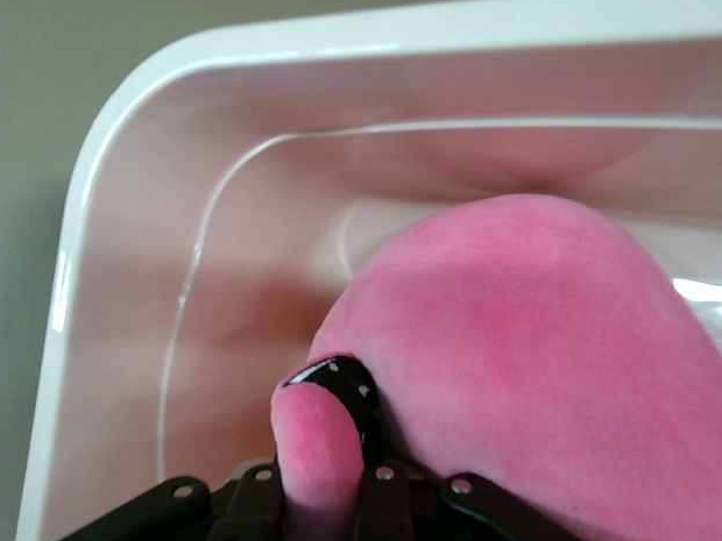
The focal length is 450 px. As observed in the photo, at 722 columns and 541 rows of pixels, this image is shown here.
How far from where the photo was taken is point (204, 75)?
0.13m

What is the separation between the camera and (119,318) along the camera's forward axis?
15.7 cm

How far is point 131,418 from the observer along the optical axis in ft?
0.55

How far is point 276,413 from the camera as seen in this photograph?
12.6cm

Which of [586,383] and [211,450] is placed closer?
[586,383]

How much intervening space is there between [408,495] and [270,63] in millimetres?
112

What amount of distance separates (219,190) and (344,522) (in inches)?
4.99

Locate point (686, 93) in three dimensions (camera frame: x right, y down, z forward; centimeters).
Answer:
(6.9, -3.7, 9.4)

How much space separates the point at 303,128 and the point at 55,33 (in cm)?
37.5

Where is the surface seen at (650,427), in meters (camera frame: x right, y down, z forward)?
(0.082, 0.045, 0.126)

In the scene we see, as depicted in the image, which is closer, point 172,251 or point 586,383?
point 586,383

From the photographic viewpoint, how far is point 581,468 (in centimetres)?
12.5

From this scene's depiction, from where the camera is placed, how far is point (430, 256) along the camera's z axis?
16.2 centimetres

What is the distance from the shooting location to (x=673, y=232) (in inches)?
7.47

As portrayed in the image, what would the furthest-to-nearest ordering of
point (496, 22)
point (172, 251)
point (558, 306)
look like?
1. point (172, 251)
2. point (558, 306)
3. point (496, 22)

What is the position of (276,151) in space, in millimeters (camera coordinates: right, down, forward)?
(-32, -46, 174)

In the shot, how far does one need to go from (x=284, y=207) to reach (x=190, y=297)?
59 millimetres

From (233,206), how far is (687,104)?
0.15 meters

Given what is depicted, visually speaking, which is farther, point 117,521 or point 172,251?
point 172,251

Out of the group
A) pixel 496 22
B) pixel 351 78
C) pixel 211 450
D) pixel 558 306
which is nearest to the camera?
pixel 496 22

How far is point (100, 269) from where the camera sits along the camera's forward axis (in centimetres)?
14.9

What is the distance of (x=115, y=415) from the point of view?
16.1 cm

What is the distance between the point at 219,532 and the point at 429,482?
65 millimetres
